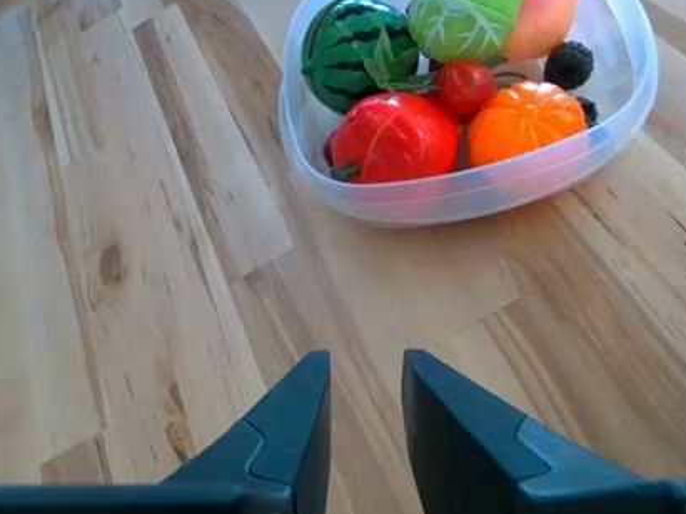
The orange ball at 531,117 is roughly 1.3 inches across.
The true length of the orange ball at 531,117, not its pixel size, is 2.0 inches.
The dark berry at 568,67 and the striped green ball at 356,19 sit about 4.4 inches from each other.
